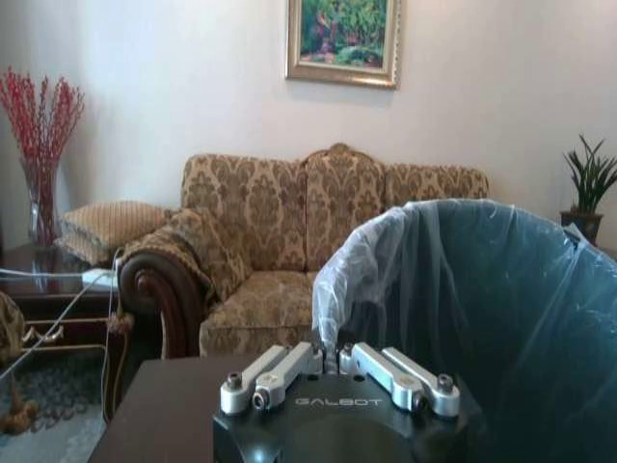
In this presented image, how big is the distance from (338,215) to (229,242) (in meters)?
0.729

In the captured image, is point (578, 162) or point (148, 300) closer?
point (148, 300)

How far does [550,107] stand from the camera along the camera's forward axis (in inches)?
104.16

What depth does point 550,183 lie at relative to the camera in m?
2.722

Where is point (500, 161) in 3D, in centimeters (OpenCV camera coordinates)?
(155.8, -43.3, 261.2)

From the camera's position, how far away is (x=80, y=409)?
150.3 cm

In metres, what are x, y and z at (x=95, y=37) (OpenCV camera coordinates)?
(-1.404, -0.931, 2.005)

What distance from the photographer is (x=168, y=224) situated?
153.9 centimetres

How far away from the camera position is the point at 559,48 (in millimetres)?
2601

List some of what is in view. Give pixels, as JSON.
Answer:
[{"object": "trash bin", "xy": [481, 319]}]

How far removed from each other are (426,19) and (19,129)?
8.905 feet

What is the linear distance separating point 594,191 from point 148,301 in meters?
3.183

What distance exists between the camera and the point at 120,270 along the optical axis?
51.42 inches

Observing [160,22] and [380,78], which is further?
[380,78]

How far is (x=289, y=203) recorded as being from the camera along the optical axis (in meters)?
2.019

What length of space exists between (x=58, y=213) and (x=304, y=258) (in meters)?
1.636

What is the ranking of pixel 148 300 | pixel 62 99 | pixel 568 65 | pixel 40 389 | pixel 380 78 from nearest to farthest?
pixel 148 300
pixel 40 389
pixel 62 99
pixel 380 78
pixel 568 65

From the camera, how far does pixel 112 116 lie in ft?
6.781
